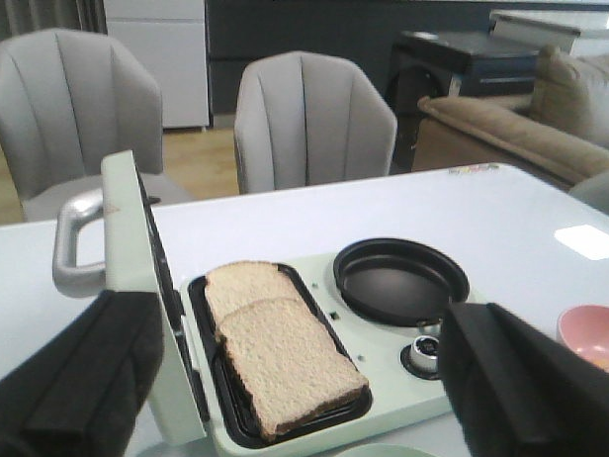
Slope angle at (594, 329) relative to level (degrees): 61°
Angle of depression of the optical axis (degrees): 31°
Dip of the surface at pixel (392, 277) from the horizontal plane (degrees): 1°
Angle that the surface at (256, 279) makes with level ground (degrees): 3°
